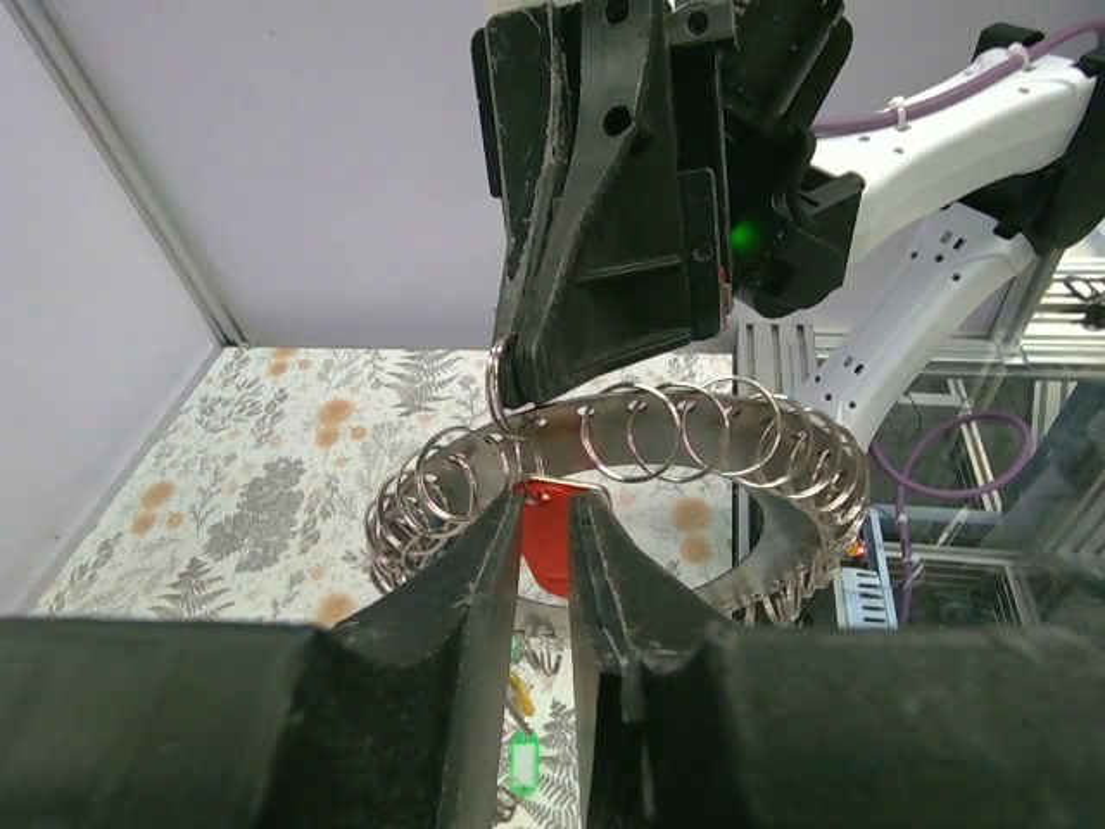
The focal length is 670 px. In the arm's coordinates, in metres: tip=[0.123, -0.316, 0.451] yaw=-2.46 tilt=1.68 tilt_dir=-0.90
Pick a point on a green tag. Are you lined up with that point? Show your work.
Green tag: at (524, 760)
Spot straight below the gripper: (541, 515)
Error right in the picture ≈ -0.068 m
Error up in the picture ≈ 0.100 m, ignoring height (the point only appears below the landing spot because of the viewpoint)
Picture right, in the arm's axes = (cos(yaw), sin(yaw)) = (cos(-2.46), sin(-2.46)) = (-0.777, -0.630)
Picture up, in the arm's axes = (-sin(yaw), cos(yaw)) = (0.630, -0.777)
Move = error right × picture right + error up × picture up = -0.068 × (-0.777, -0.630) + 0.100 × (0.630, -0.777) = (0.116, -0.035) m
New position = tip + move = (0.123, -0.316) + (0.116, -0.035) = (0.239, -0.351) m
Length of the move = √(0.116² + (-0.035)²) = 0.121 m
Lined up (within 0.02 m)? 0.121 ≥ 0.02, so no
